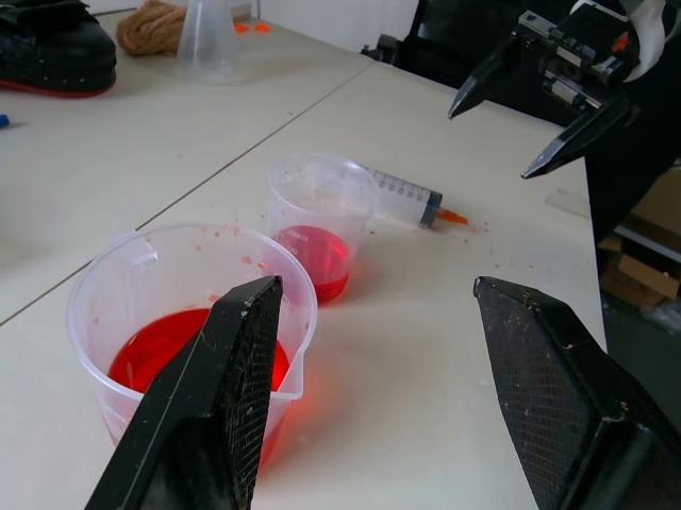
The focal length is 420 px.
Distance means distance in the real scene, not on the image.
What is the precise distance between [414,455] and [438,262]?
0.599ft

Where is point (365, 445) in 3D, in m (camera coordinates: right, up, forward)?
(0.015, -0.110, 0.243)

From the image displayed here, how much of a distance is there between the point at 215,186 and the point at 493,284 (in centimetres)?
34.2

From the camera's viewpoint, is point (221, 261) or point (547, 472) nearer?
point (547, 472)

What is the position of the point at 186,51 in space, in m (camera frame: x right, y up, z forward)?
(-0.198, 0.268, 0.541)

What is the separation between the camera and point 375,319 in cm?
31.6

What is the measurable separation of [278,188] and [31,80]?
0.327 metres

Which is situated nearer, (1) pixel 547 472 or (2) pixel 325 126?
(1) pixel 547 472

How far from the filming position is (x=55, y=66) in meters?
0.429

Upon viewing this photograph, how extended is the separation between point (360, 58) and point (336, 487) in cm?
75.7

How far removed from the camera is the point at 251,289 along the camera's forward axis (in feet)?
0.291

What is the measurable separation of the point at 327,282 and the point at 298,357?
0.494ft

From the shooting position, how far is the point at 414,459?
243 millimetres

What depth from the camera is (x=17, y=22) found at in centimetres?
39.6

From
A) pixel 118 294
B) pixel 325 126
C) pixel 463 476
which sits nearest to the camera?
pixel 118 294

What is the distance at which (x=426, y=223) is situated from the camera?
408mm

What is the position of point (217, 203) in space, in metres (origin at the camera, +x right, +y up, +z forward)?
(-0.109, 0.048, 0.377)

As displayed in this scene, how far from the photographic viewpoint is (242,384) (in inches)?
2.77

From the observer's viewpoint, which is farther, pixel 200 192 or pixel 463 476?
pixel 200 192

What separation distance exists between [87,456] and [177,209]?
8.12 inches

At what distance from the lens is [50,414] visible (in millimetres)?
220

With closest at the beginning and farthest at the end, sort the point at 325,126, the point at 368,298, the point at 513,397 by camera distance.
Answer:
the point at 513,397
the point at 368,298
the point at 325,126

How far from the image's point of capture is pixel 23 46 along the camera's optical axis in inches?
16.20
